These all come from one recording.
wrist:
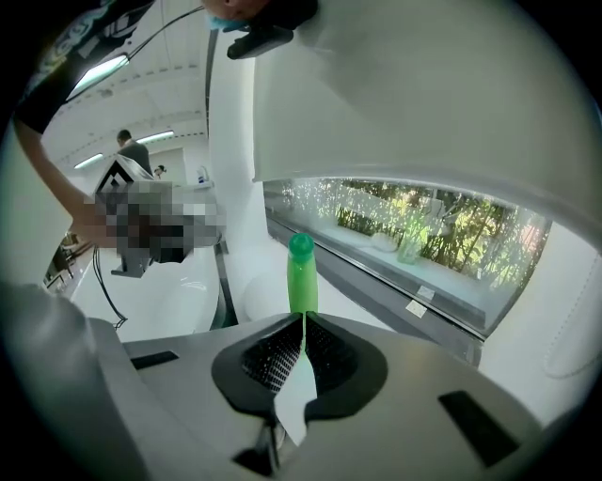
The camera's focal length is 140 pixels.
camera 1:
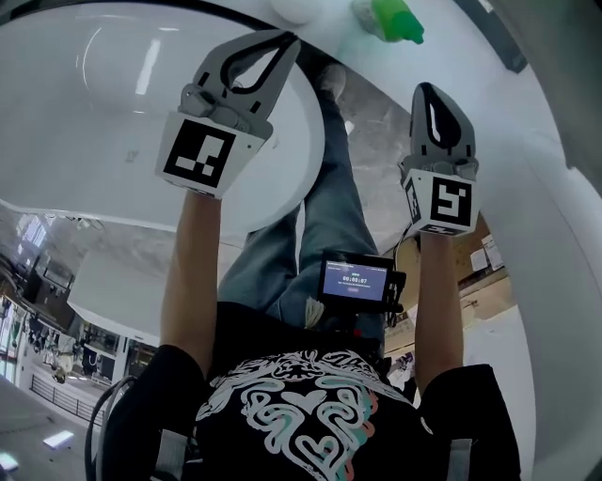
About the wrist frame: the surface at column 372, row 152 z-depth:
0.142m.
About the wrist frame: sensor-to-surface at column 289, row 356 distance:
0.083m.
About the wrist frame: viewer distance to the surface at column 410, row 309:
0.247m.
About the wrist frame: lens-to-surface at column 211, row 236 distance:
0.177m.
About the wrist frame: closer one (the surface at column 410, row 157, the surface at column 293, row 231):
The surface at column 410, row 157.
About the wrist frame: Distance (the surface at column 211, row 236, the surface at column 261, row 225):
0.484m.
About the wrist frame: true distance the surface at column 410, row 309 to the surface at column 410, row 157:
0.302m.
